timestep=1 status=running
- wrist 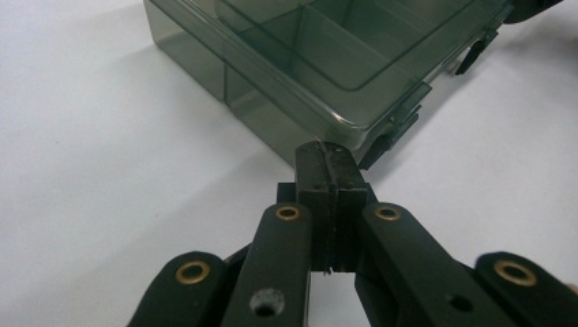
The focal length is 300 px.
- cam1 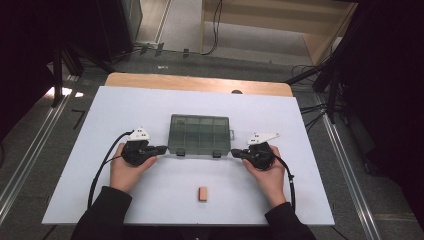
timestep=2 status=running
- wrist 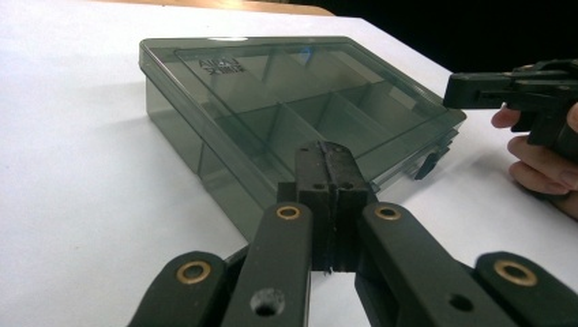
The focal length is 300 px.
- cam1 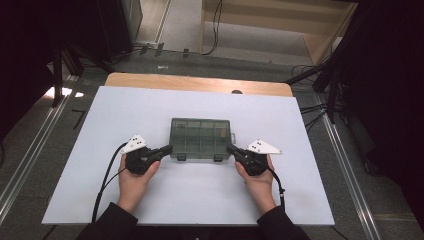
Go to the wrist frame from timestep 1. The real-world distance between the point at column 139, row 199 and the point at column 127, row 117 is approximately 4 cm.
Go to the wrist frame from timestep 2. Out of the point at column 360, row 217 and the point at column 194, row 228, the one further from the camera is the point at column 194, row 228.
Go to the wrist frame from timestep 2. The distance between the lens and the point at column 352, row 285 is 14 cm.
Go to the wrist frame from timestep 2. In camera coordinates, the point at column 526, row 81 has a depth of 22 cm.
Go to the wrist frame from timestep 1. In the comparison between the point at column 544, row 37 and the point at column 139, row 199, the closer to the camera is the point at column 139, row 199.
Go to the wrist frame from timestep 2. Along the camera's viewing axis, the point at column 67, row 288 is 11 cm out.
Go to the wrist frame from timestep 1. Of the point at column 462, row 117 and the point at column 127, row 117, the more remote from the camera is the point at column 462, row 117.
